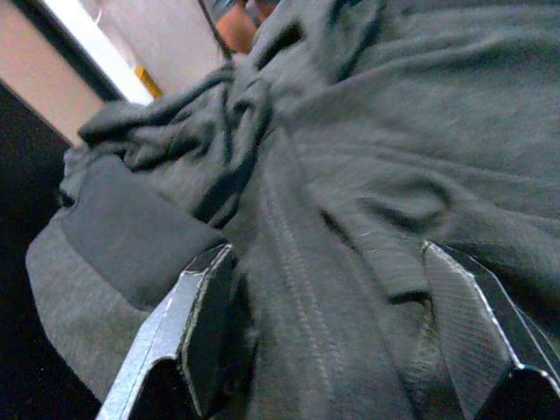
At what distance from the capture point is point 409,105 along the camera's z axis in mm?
137

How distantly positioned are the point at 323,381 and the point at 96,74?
0.956 metres

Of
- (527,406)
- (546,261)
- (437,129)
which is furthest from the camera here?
(437,129)

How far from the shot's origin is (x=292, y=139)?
0.157m

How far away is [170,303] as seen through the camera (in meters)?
0.079

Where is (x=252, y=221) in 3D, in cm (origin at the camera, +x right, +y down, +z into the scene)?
(-1.2, 0.5, 13.5)

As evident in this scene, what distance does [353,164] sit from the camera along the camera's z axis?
13.1 centimetres

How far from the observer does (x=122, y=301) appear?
0.119 metres

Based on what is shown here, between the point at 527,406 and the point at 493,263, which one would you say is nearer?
the point at 527,406

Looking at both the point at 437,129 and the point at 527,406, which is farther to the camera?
the point at 437,129

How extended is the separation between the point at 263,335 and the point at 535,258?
0.073 metres

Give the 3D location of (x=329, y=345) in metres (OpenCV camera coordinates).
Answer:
(0.011, 0.035, 0.091)

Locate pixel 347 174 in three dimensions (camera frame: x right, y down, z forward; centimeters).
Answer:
(2.3, -1.2, 12.9)

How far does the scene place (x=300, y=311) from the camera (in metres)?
0.101

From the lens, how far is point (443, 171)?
0.382ft

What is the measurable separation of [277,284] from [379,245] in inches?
1.31

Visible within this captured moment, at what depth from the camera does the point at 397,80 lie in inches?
5.69

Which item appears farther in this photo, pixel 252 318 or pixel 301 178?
pixel 301 178

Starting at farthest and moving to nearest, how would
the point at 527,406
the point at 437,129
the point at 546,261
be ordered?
the point at 437,129, the point at 546,261, the point at 527,406

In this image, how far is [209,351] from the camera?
81 mm

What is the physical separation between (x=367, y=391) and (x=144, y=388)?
2.04 inches

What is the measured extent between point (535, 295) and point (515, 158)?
44 millimetres

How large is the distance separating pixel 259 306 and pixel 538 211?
0.286 feet
